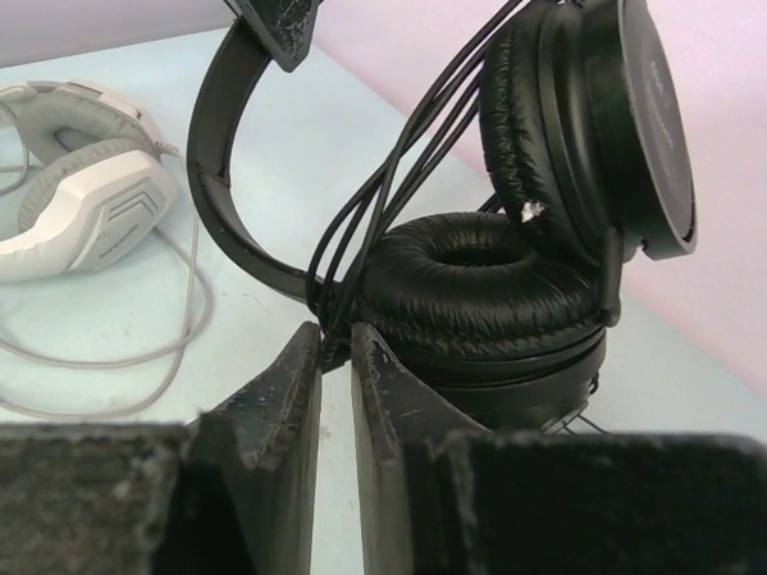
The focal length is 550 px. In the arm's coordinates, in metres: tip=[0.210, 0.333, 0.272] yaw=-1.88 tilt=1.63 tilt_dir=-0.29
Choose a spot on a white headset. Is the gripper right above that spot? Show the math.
White headset: pixel (104, 190)
Where the gripper would land: below the picture
Error right in the picture ≈ -0.121 m
Error up in the picture ≈ 0.217 m
Picture right, in the arm's axes = (cos(yaw), sin(yaw)) = (cos(-1.88), sin(-1.88)) = (-0.304, -0.953)
Picture up, in the arm's axes = (-sin(yaw), cos(yaw)) = (0.953, -0.304)
Move = error right * picture right + error up * picture up = -0.121 * (-0.304, -0.953) + 0.217 * (0.953, -0.304) = (0.244, 0.049) m
Target = tip + move = (0.210, 0.333) + (0.244, 0.049) = (0.454, 0.382) m
Distance to move = sqrt(0.244^2 + 0.049^2) = 0.249 m
Lined up (within 0.02 m)? 0.249 >= 0.02, so no
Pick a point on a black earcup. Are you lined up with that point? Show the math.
Black earcup: pixel (466, 299)
Where the gripper would land: below the picture
Error right in the picture ≈ 0.027 m
Error up in the picture ≈ -0.001 m
Picture right, in the arm's axes = (cos(yaw), sin(yaw)) = (cos(-1.88), sin(-1.88)) = (-0.304, -0.953)
Picture up, in the arm's axes = (-sin(yaw), cos(yaw)) = (0.953, -0.304)
Move = error right * picture right + error up * picture up = 0.027 * (-0.304, -0.953) + (-0.001) * (0.953, -0.304) = (-0.009, -0.025) m
Target = tip + move = (0.210, 0.333) + (-0.009, -0.025) = (0.201, 0.308) m
Distance to move = sqrt((-0.009)^2 + (-0.025)^2) = 0.027 m
Lined up (within 0.02 m)? 0.027 >= 0.02, so no
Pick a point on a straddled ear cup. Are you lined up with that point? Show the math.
Straddled ear cup: pixel (108, 149)
Where the gripper would land: below the picture
Error right in the picture ≈ -0.128 m
Error up in the picture ≈ 0.253 m
Picture right, in the arm's axes = (cos(yaw), sin(yaw)) = (cos(-1.88), sin(-1.88)) = (-0.304, -0.953)
Picture up, in the arm's axes = (-sin(yaw), cos(yaw)) = (0.953, -0.304)
Move = error right * picture right + error up * picture up = -0.128 * (-0.304, -0.953) + 0.253 * (0.953, -0.304) = (0.280, 0.045) m
Target = tip + move = (0.210, 0.333) + (0.280, 0.045) = (0.490, 0.378) m
Distance to move = sqrt(0.280^2 + 0.045^2) = 0.284 m
Lined up (within 0.02 m)? 0.284 >= 0.02, so no
